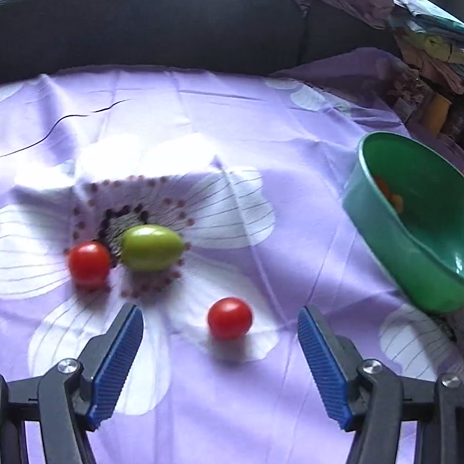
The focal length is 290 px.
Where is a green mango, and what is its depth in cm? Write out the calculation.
Pixel: (151, 248)
Opposite edges: (121, 248), (184, 248)
Span in the image = 184 - 121 = 63 px
Physical span: about 4.3 cm
Distance from the camera = focal length * physical span / span in the image = 290 * 4.3 / 63 = 19.8 cm
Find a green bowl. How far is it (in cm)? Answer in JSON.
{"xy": [434, 269], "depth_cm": 16.0}
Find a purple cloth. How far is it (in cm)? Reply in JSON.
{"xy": [218, 440], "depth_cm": 13.2}
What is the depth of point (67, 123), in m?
0.262
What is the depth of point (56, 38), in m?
0.362
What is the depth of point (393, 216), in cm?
17.6
